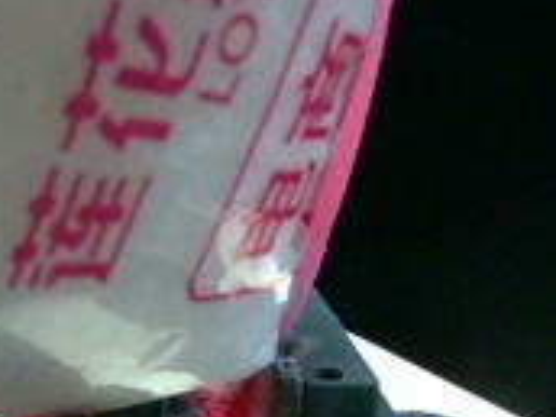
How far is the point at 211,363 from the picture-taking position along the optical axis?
0.245 feet

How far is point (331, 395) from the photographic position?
0.07 meters

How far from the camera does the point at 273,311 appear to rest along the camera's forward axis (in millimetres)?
77

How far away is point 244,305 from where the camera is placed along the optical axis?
73 mm

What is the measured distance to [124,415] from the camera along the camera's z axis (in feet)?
0.24

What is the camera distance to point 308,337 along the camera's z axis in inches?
3.37

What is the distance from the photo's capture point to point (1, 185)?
4.9 cm
